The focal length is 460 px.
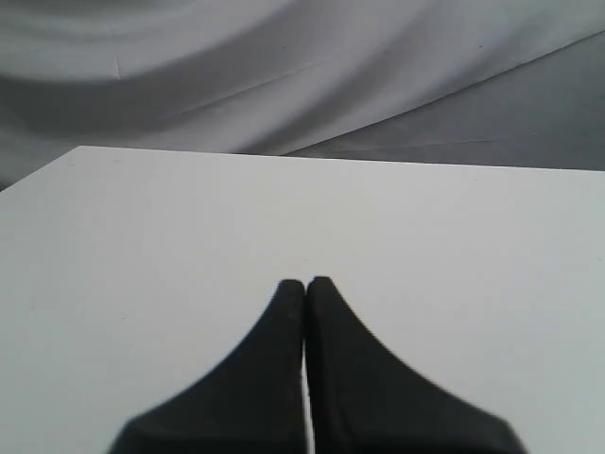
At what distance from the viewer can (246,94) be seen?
0.68 metres

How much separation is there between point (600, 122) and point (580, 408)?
2.402 feet

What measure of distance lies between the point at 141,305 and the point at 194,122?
35.2 cm

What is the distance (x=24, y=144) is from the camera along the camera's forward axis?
0.65m

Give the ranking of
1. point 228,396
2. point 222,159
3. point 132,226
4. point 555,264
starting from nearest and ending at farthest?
point 228,396
point 555,264
point 132,226
point 222,159

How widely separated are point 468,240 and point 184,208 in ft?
1.05

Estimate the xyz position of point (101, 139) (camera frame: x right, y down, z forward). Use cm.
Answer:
(-28.9, -9.6, 68.0)

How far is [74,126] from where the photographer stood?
0.65m

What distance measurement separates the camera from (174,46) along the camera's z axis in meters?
0.59

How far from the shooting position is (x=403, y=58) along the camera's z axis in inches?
27.90

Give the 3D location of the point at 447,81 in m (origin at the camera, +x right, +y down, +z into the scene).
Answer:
(0.237, -0.200, 0.755)

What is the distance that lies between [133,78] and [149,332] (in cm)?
36.7

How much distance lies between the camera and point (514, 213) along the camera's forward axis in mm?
505

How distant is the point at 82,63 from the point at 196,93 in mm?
144

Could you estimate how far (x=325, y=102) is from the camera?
720mm

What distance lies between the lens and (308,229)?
50.0 centimetres

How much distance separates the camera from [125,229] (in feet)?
1.71

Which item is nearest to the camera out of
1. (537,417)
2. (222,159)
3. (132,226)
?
(537,417)

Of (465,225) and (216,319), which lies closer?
(216,319)

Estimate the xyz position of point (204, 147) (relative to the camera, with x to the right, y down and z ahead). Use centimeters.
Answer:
(-14.9, -9.1, 72.2)

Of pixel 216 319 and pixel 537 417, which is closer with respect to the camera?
pixel 537 417

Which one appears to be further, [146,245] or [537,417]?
[146,245]

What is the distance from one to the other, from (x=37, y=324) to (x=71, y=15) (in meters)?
0.36
